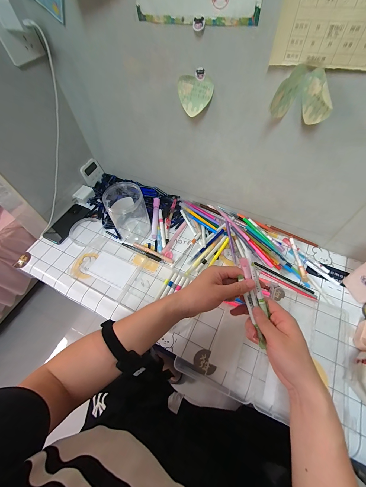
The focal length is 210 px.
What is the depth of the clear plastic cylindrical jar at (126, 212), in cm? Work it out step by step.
Edge pixels: (114, 183), (143, 241)
Physical size across the line of sight ≈ 17.7 cm
Apparent size = √((143 − 114)² + (241 − 183)²) = 65 px
Depth = focal length × physical size ÷ apparent size = 210 × 17.7 ÷ 65 = 57.2 cm
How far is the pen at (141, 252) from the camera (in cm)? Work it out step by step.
Edge pixels: (122, 243), (161, 261)
Physical size across the line of sight ≈ 12.3 cm
Apparent size = √((161 − 122)² + (261 − 243)²) = 43 px
Depth = focal length × physical size ÷ apparent size = 210 × 12.3 ÷ 43 = 60.1 cm
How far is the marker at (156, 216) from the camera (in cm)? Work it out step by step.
Edge pixels: (156, 197), (154, 239)
Physical size across the line of sight ≈ 12.8 cm
Apparent size = √((156 − 154)² + (239 − 197)²) = 42 px
Depth = focal length × physical size ÷ apparent size = 210 × 12.8 ÷ 42 = 64.0 cm
